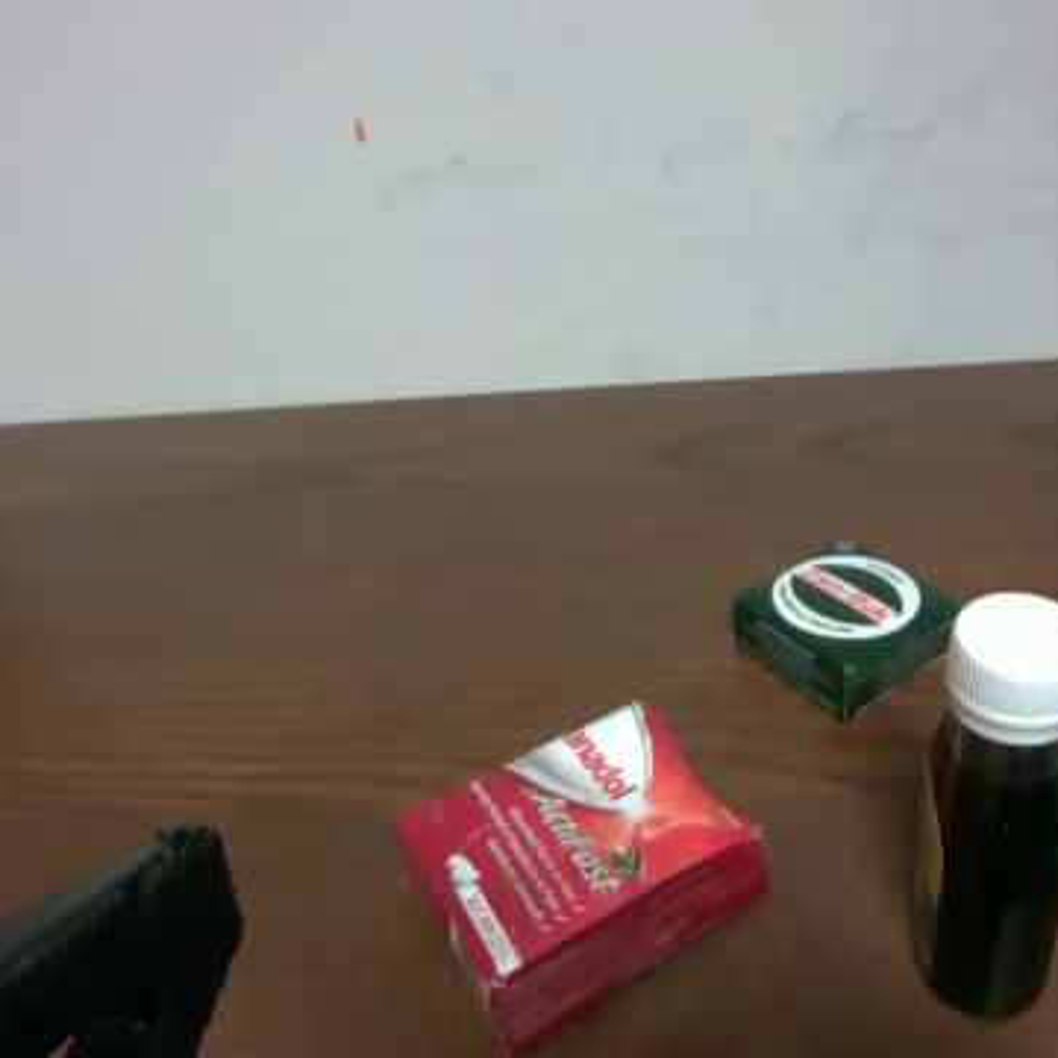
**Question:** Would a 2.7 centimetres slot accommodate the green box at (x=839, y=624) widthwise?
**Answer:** no

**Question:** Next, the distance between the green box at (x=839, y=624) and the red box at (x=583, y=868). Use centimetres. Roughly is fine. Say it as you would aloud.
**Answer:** fourteen centimetres

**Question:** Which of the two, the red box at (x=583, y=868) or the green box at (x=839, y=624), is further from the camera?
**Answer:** the green box

